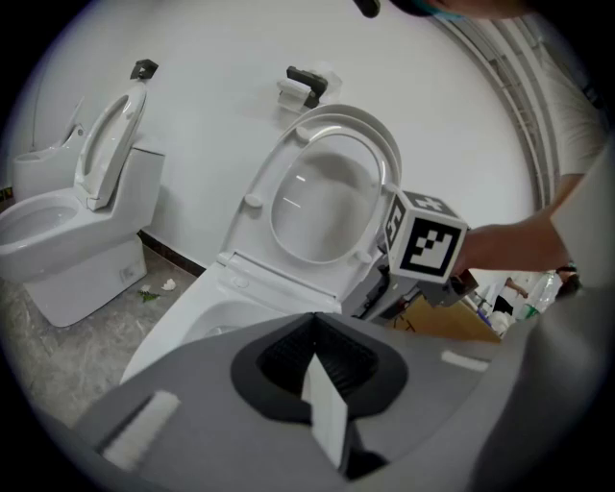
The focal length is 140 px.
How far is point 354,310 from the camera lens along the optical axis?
19.5 centimetres

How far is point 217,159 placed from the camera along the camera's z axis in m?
0.527

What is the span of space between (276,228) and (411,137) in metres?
0.746

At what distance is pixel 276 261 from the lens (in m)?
0.357

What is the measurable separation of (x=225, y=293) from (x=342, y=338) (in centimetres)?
29.3

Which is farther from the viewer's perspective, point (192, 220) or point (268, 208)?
point (192, 220)

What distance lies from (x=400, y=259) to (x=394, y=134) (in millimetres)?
709

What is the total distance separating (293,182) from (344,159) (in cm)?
16.0

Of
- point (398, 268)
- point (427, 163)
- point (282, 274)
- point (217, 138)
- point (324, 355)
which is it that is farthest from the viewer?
point (427, 163)

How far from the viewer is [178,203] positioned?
0.581m

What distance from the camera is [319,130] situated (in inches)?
11.32

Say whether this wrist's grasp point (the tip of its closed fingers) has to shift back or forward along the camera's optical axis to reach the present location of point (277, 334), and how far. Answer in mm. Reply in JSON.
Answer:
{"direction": "back", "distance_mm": 42}

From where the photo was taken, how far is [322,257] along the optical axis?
0.401 m

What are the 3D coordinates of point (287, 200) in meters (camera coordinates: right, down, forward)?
(-0.058, -0.119, 0.373)

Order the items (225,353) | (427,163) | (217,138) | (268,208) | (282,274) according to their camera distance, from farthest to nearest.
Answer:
1. (427,163)
2. (217,138)
3. (282,274)
4. (268,208)
5. (225,353)

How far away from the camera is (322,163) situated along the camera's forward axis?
14.48 inches

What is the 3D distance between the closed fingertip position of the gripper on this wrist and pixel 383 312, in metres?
0.104

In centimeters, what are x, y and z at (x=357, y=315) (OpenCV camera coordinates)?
(7.1, 10.4, 19.4)

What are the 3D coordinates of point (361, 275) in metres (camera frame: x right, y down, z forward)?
(0.142, 0.083, 0.375)

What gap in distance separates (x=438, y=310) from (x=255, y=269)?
62.5cm

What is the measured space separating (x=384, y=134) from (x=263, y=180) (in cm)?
37.6

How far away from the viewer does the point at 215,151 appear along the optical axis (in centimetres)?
51.4

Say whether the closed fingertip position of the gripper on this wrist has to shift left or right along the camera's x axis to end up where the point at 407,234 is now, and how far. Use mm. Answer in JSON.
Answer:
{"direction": "right", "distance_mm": 78}

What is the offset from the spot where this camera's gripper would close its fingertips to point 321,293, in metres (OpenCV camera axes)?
(0.025, 0.082, 0.279)

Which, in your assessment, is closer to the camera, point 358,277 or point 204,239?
point 358,277

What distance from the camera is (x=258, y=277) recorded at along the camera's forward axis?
13.25 inches

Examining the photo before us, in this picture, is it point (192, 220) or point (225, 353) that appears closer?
point (225, 353)
